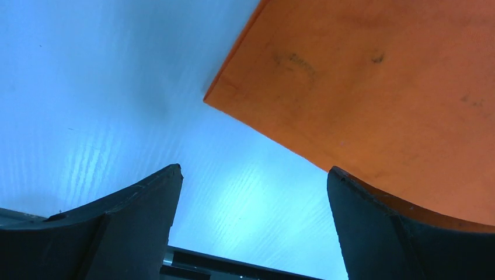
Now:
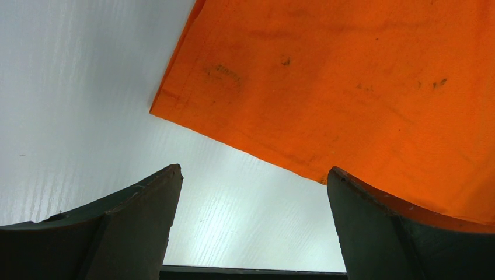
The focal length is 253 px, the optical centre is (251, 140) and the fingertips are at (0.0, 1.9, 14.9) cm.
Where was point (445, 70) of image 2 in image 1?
out of view
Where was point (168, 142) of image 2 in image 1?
[218, 133]
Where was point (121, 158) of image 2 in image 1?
[167, 144]
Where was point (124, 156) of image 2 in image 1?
[170, 142]
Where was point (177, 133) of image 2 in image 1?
[230, 124]
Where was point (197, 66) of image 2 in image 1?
[266, 53]
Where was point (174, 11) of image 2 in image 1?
out of view
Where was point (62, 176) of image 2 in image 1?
[106, 154]
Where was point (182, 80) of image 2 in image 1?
[247, 68]
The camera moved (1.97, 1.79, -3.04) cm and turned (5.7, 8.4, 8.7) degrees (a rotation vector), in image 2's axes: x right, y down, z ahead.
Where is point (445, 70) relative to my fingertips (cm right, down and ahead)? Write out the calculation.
In image 1: out of view, so can't triangulate
Estimated depth ≈ 24.0 cm
Right of the camera ≈ 18.6 cm
Down from the camera ≈ -6.7 cm
Offset = (right, down, depth) − fingertips = (18.6, -6.7, 24.0) − (0.0, 1.9, 14.9) = (18.6, -8.6, 9.1) cm
Between the fingers? no
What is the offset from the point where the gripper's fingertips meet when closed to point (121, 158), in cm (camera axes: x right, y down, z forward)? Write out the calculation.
In image 1: (167, 144)
Lens distortion: small
Without the rotation = (167, 144) rotated by (-5.7, -8.4, -8.7) degrees = (126, 187)
Disparity in y = 187 − 158 = 29 px
Pixels from centre = 187 − 140 = 47 px
Depth = (focal length × move down − pixels from centre × move ahead) / disparity = (253 × 1.79 − 47 × (-3.04)) / 29 = (452.87 − (-142.88)) / 29 = 595.75 / 29 = 20.5 cm
Right of the camera ≈ -10.6 cm
Down from the camera ≈ 1.6 cm
Offset = (right, down, depth) − fingertips = (-10.6, 1.6, 20.5) − (0.0, 1.9, 14.9) = (-10.6, -0.3, 5.6) cm
Between the fingers? no
